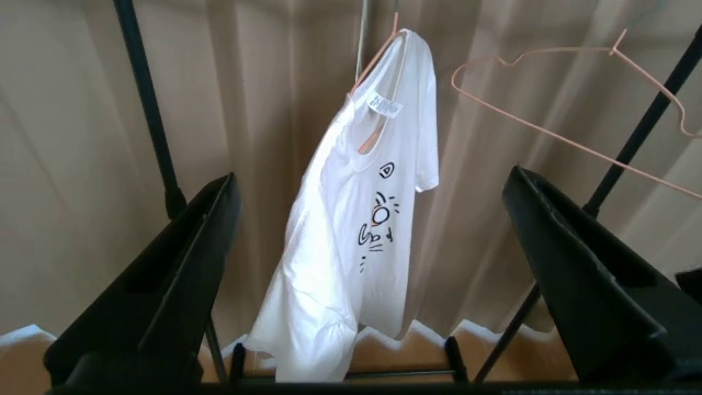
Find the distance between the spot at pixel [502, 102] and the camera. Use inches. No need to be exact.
30

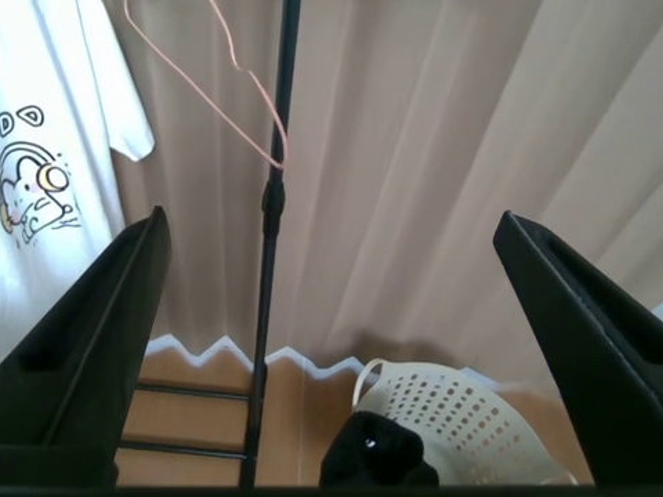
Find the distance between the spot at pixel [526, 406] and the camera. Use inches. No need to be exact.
56

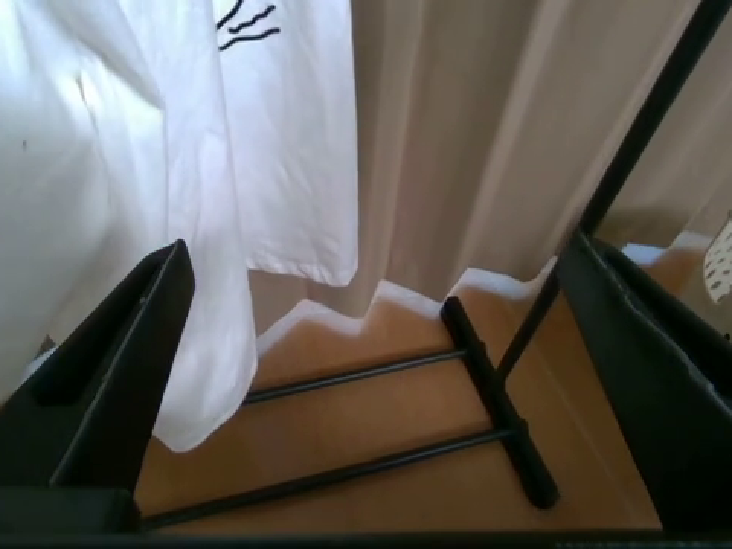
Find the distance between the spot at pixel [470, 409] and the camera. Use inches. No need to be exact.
35

